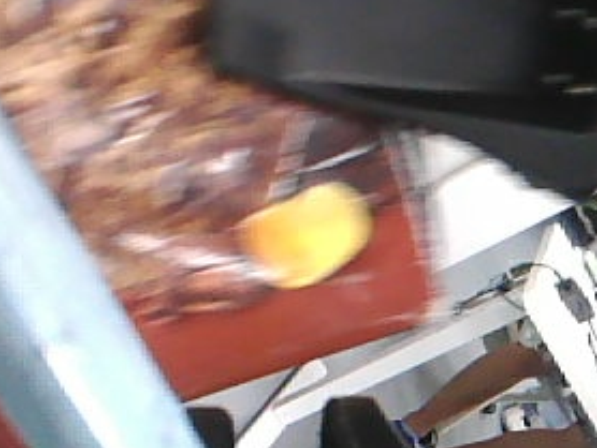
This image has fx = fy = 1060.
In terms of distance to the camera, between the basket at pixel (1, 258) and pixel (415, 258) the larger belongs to pixel (415, 258).
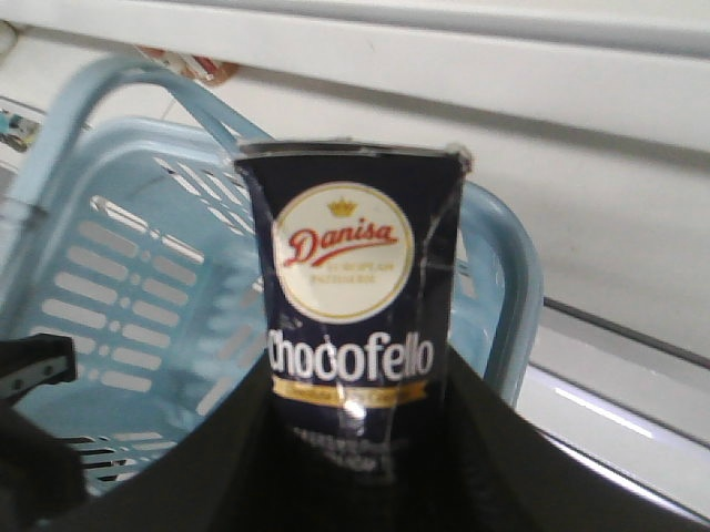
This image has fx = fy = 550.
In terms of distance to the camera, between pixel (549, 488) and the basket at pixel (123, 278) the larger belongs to the basket at pixel (123, 278).
